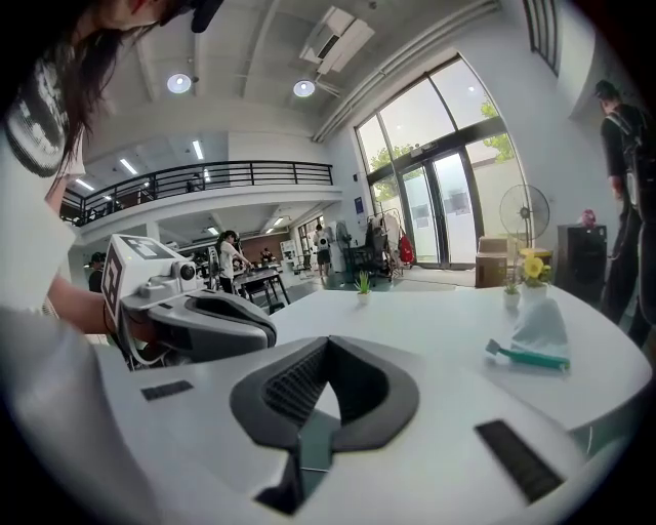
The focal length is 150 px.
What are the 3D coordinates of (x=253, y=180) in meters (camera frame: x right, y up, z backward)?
(-1.970, 2.067, -3.623)

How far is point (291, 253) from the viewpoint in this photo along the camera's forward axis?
559.6 cm

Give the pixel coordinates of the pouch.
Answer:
(538, 331)

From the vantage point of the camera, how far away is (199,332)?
0.081 metres

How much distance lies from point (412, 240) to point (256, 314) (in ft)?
12.766

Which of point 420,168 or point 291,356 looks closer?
point 291,356

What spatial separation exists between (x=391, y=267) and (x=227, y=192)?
13.991 feet

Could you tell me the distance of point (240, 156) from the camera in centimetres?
341.9

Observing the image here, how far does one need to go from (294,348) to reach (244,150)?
5098 millimetres

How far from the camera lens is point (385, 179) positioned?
11.836ft

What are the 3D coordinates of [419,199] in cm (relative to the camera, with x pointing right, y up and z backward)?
(205.4, 132.8, -303.6)

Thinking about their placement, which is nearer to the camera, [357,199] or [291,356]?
[291,356]

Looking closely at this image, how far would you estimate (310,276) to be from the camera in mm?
5194

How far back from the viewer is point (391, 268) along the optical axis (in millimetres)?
3207

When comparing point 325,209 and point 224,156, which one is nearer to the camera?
point 224,156

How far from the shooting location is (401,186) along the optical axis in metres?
3.261

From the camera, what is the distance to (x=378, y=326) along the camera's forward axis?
438 millimetres

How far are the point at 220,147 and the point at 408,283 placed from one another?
5871 mm
